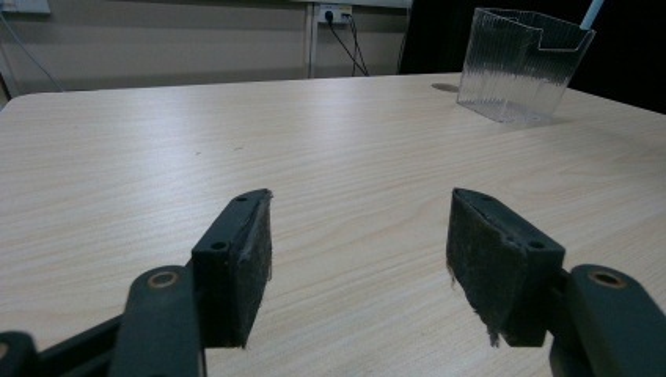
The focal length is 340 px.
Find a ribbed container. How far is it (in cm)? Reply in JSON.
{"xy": [528, 46], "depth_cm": 35.7}
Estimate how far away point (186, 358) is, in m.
0.049
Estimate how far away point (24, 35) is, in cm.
113.6
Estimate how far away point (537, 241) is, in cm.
7.0
